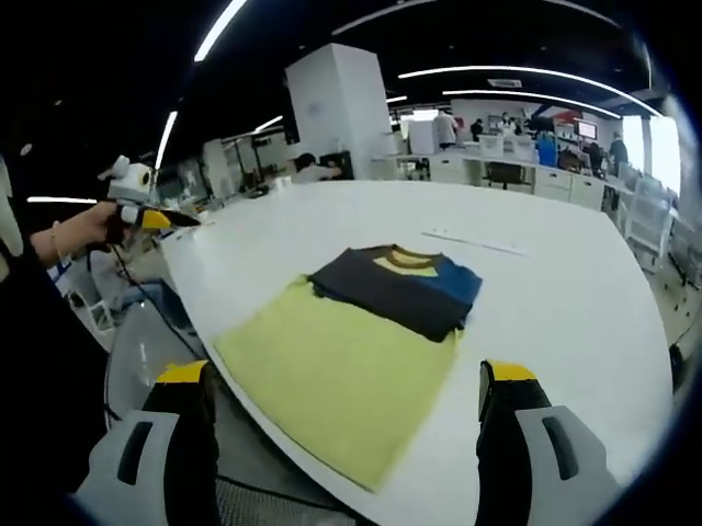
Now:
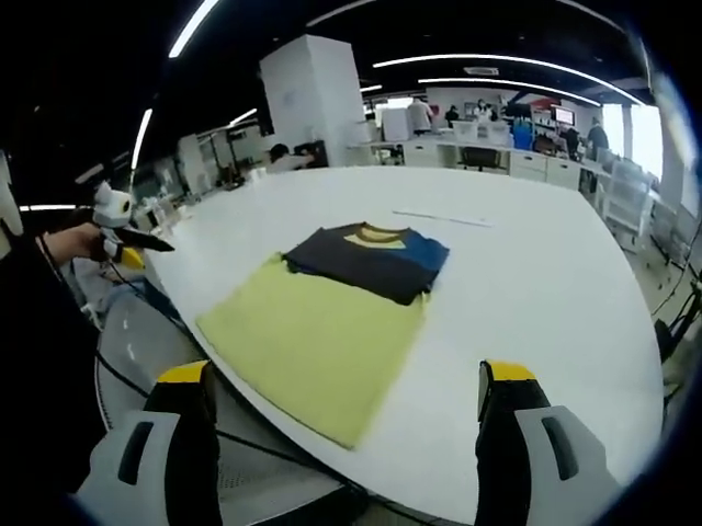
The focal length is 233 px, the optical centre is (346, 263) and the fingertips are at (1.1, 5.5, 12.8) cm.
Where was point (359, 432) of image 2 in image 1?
[382, 474]
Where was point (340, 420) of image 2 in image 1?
[361, 461]
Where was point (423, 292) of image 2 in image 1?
[457, 328]
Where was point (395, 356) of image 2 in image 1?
[424, 397]
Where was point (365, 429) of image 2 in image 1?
[389, 472]
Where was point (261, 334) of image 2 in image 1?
[283, 365]
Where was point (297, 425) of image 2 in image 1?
[317, 464]
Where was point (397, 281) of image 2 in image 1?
[429, 314]
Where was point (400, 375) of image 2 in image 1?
[428, 417]
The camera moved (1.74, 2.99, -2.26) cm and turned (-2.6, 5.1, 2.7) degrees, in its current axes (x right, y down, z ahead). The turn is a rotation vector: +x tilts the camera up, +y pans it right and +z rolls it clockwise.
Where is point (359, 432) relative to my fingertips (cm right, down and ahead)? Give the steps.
Same point in image 1: (382, 474)
Lens distortion: too large to triangulate
Depth by eye ≈ 19.7 cm
Right of the camera ≈ 1.4 cm
Down from the camera ≈ 17.7 cm
From the fingertips = (right, down, depth) - fingertips = (1.4, 17.7, 19.7) - (1.1, 5.5, 12.8) = (0.3, 12.2, 6.9) cm
Between the fingers? no
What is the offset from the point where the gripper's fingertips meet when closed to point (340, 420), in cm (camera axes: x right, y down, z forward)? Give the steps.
Same point in image 1: (361, 461)
Lens distortion: too large to triangulate
Depth by eye ≈ 21.1 cm
Right of the camera ≈ -0.6 cm
Down from the camera ≈ 17.0 cm
From the fingertips = (right, down, depth) - fingertips = (-0.6, 17.0, 21.1) - (1.1, 5.5, 12.8) = (-1.7, 11.5, 8.3) cm
Between the fingers? no
